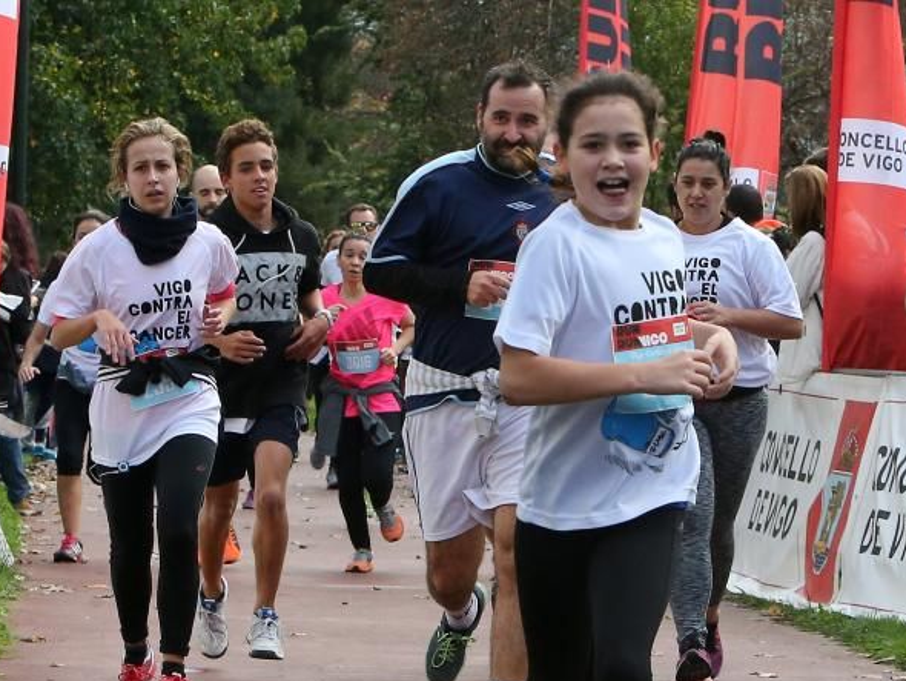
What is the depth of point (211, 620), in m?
10.66
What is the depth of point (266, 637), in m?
10.77
